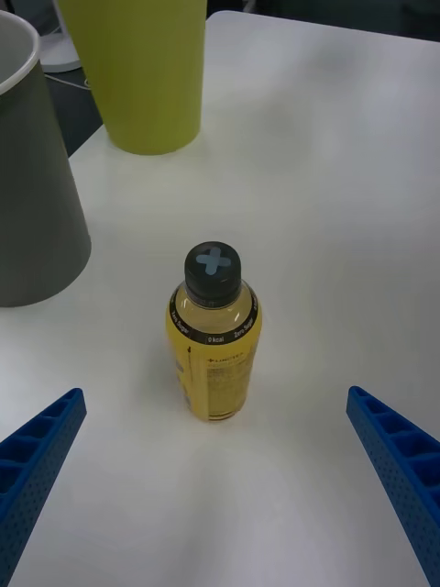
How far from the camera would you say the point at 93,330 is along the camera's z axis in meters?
0.399

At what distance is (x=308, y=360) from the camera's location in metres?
0.378

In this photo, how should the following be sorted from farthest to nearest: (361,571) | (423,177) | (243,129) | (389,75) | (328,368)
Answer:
(389,75) > (243,129) > (423,177) > (328,368) > (361,571)

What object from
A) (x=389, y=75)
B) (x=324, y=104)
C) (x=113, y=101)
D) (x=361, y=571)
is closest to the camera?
(x=361, y=571)

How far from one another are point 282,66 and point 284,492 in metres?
0.781

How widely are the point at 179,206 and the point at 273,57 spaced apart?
0.492 meters

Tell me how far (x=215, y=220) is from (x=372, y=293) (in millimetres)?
222

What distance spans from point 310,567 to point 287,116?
25.31 inches

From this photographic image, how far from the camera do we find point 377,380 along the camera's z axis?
36.6cm

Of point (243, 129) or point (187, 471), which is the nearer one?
point (187, 471)

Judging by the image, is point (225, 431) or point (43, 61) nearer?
point (225, 431)

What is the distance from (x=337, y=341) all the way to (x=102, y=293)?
275 mm

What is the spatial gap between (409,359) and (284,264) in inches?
6.87

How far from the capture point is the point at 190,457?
327 millimetres

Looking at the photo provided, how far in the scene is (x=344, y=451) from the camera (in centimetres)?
32.9

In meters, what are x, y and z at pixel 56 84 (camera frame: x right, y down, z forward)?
(-1.017, -1.320, 2.236)

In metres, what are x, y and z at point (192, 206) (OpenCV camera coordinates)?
(-0.036, -0.125, 0.508)

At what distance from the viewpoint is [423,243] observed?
1.544ft

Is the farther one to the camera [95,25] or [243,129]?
[243,129]

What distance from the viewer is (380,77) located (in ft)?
2.350

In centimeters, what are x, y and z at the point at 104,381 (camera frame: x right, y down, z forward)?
(-11.6, 8.7, 36.7)

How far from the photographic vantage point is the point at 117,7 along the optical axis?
0.392 meters

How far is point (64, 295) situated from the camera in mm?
425
